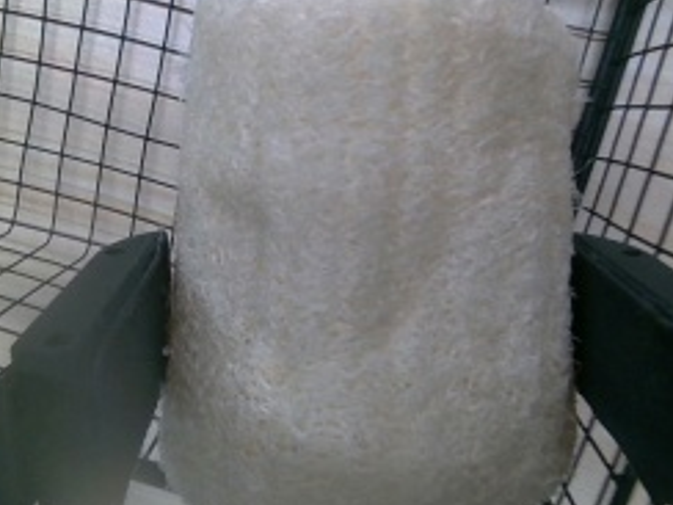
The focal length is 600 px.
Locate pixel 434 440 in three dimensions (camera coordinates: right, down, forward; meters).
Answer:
(0.012, 0.024, 0.077)

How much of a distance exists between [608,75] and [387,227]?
0.119 m

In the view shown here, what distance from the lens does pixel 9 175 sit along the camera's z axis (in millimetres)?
188

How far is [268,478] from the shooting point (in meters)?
0.078

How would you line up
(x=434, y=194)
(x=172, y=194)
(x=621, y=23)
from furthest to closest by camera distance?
(x=172, y=194) > (x=621, y=23) > (x=434, y=194)

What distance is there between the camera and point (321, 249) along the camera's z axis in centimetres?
7.3

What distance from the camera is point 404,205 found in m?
0.072

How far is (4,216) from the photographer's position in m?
0.191

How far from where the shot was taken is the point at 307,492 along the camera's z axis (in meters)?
0.077

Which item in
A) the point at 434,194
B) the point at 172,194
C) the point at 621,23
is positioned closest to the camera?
the point at 434,194

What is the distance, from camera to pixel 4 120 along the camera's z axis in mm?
184

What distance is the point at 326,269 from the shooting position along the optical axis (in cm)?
7.3

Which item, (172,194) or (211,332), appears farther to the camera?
(172,194)

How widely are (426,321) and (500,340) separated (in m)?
0.011

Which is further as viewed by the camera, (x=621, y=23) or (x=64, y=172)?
(x=64, y=172)

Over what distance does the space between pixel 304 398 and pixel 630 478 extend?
50 millimetres

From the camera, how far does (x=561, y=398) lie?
8.6cm

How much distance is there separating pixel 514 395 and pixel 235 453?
3.8cm

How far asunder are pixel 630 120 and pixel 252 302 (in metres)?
0.132

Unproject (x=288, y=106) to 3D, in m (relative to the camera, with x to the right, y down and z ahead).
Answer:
(-0.006, -0.017, 0.070)

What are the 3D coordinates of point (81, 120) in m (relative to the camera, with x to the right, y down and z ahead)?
(-0.079, -0.041, 0.181)

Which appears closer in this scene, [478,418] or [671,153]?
[478,418]
